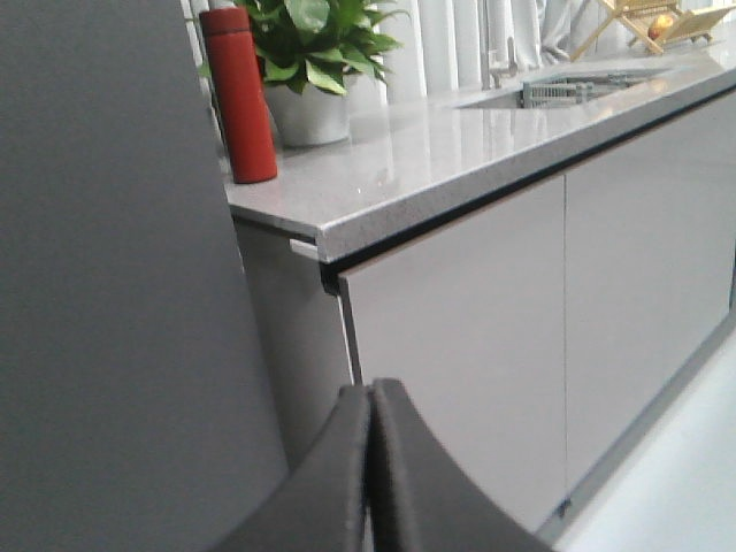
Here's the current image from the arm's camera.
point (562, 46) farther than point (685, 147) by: 78cm
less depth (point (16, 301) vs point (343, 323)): point (16, 301)
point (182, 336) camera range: 56cm
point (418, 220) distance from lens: 71cm
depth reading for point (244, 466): 65cm
